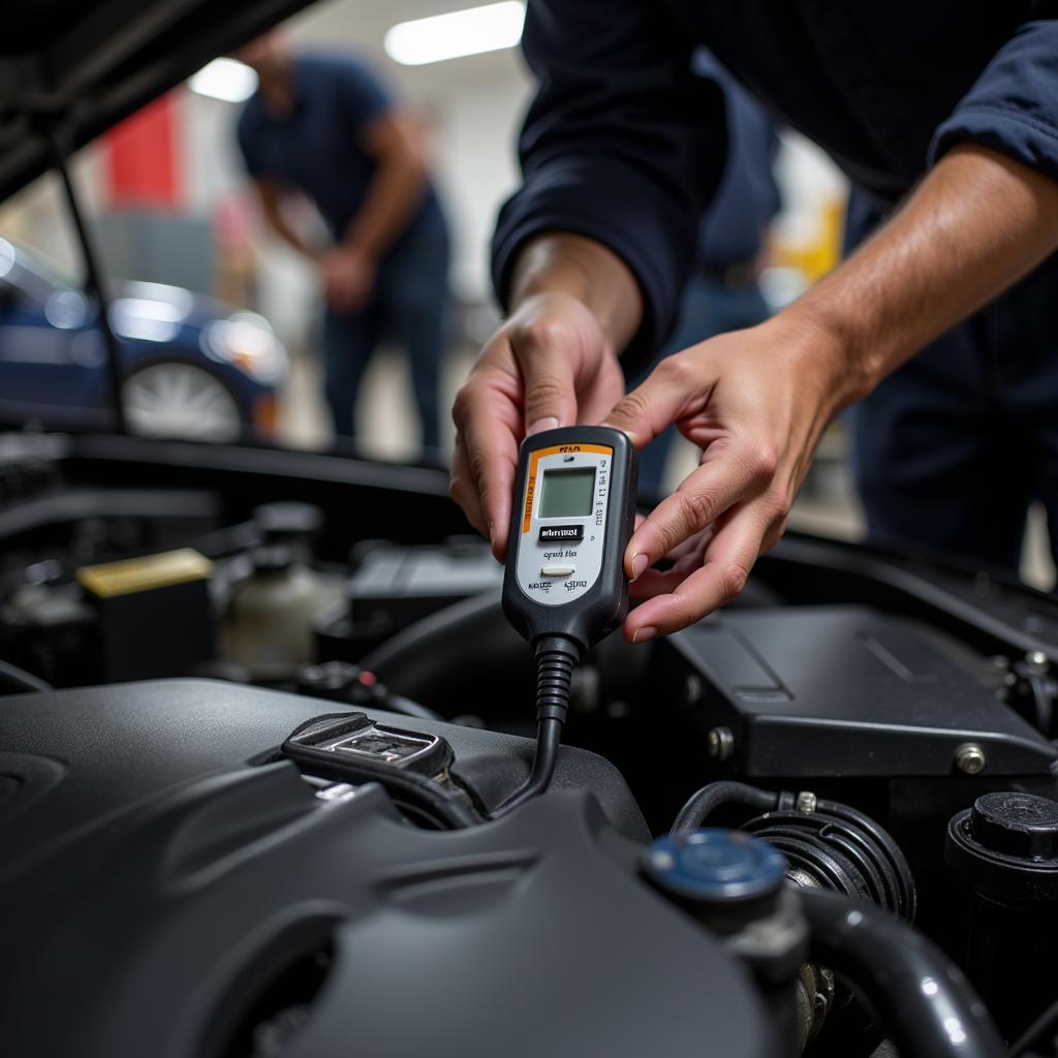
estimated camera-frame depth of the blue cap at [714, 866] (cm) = 65.0
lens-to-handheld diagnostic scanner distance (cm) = 85.1
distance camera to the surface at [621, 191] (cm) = 113.3
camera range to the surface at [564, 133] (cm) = 122.0
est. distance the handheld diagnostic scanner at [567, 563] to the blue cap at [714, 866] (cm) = 23.9
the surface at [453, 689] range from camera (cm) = 105.6
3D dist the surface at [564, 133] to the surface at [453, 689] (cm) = 44.1
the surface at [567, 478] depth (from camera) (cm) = 87.3
